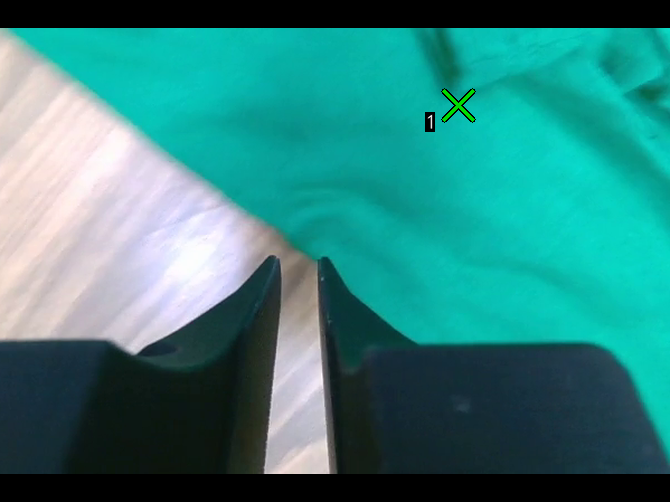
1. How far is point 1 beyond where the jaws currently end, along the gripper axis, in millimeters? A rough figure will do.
38 mm
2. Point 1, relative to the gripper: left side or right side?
right
